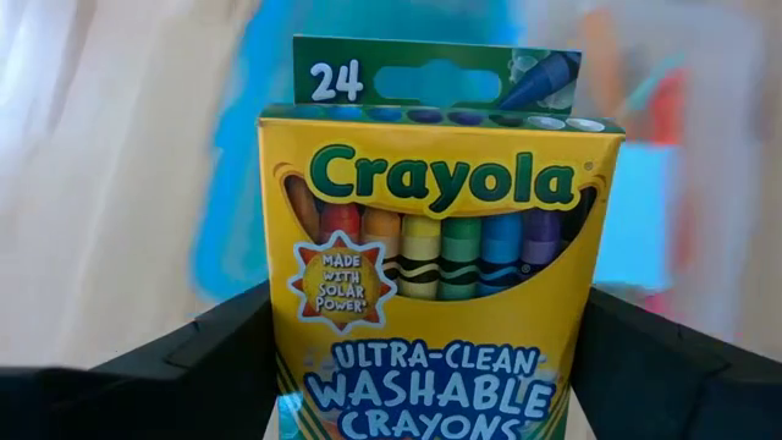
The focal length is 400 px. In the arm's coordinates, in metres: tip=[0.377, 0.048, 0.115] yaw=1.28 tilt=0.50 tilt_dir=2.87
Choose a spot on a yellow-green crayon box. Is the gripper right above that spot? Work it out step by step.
Yellow-green crayon box: at (434, 246)
Going straight down, the gripper lands at: (430, 292)
Offset right in the image ≈ -0.002 m
Offset up in the image ≈ 0.010 m
Image right, in the arm's axes = (cos(yaw), sin(yaw)) = (cos(1.28), sin(1.28)) = (0.287, 0.958)
Image up, in the arm's axes = (-sin(yaw), cos(yaw)) = (-0.958, 0.287)
Move = offset right · image right + offset up · image up = -0.002 · (0.287, 0.958) + 0.010 · (-0.958, 0.287) = (-0.010, 0.001) m
Target = tip + move = (0.377, 0.048) + (-0.010, 0.001) = (0.367, 0.049) m
Length of the move = √((-0.010)² + 0.001²) = 0.010 m
Lined up (within 0.02 m)? 0.010 < 0.02, so yes
